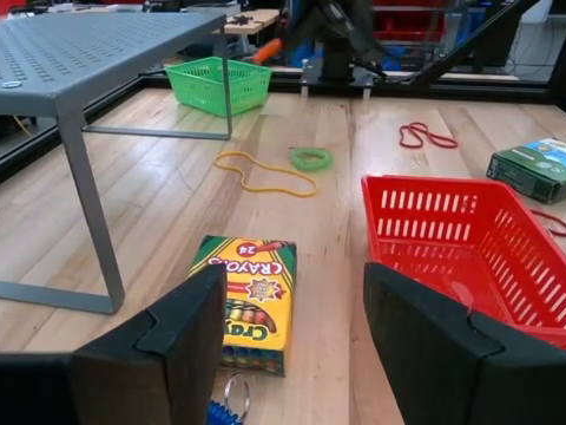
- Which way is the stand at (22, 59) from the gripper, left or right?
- The stand? left.
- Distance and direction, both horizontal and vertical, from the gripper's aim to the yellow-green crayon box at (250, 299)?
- That's 0.7 in to the left and 3.1 in down.
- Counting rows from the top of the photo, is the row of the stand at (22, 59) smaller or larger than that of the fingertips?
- The row number is smaller for the stand at (22, 59).
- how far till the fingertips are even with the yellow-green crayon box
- I'd say 4.5 in.
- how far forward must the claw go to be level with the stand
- 6.8 in ahead.
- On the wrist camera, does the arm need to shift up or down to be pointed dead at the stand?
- The gripper should go up.
